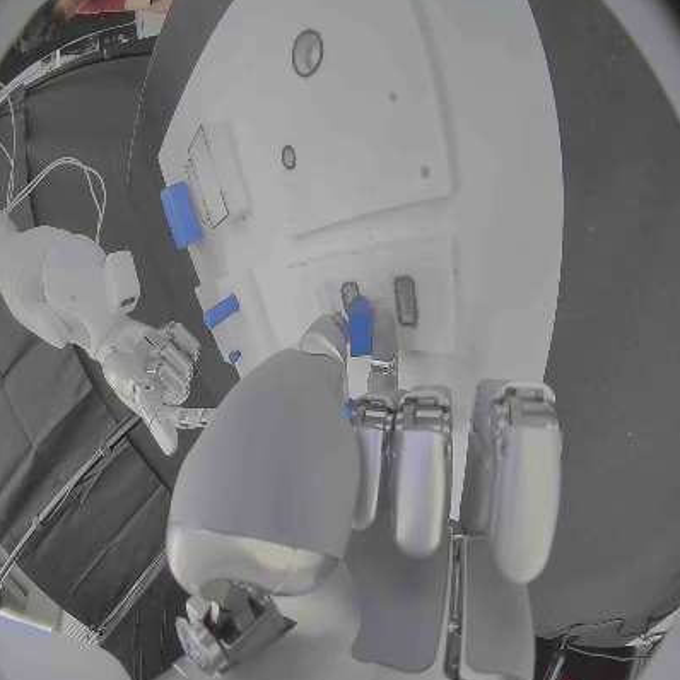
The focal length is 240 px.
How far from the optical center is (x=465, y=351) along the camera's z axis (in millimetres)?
125

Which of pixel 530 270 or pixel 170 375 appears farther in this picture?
pixel 170 375

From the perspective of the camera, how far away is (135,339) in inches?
8.61

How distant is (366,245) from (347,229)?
0.014 meters

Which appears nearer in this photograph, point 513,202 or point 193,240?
point 513,202

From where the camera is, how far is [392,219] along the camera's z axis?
4.71 inches

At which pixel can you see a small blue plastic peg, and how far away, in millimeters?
(359,322), 124 millimeters

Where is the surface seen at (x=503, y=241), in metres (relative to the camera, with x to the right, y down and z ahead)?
(0.076, -0.038, 0.091)

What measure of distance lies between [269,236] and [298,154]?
68 mm

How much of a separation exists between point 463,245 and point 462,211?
13mm

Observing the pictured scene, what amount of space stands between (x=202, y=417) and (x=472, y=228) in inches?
11.61

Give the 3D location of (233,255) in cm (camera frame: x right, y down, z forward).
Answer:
(-11.1, -7.3, 22.5)

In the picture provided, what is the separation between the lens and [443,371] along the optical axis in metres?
0.140

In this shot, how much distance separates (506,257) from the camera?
9.2cm

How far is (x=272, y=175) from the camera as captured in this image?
0.473 ft

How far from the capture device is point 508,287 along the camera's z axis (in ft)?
0.318

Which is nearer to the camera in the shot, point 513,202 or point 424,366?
point 513,202

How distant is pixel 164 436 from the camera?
16.8cm
